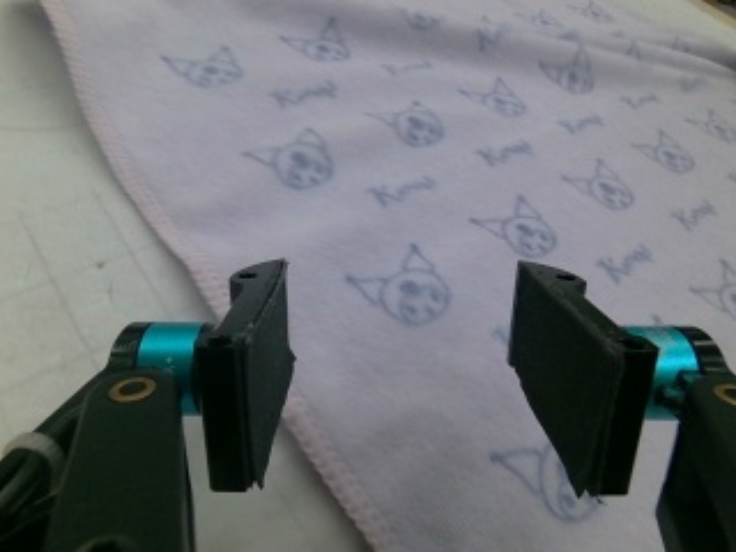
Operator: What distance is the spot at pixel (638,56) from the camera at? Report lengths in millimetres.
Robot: 302 millimetres
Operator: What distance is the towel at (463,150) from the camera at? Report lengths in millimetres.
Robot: 201 millimetres
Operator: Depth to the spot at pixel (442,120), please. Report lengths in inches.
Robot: 8.2 inches
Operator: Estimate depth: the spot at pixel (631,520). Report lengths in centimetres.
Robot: 10.8 centimetres
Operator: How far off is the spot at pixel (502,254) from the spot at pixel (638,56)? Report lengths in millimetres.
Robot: 214 millimetres
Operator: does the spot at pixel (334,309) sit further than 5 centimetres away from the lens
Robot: Yes
